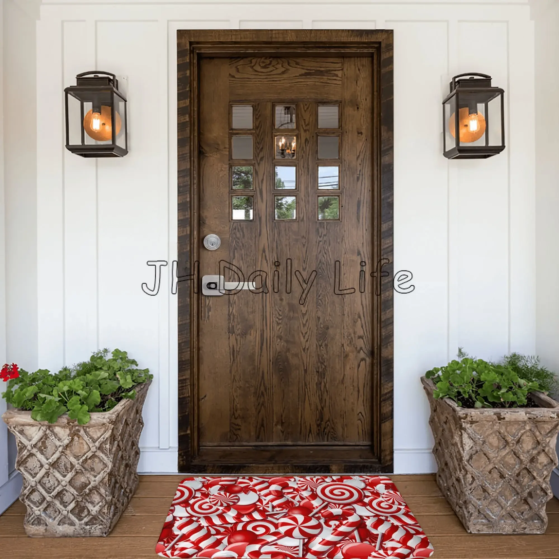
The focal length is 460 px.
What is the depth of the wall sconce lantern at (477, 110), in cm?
200.8
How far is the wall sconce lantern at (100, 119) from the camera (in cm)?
200.2
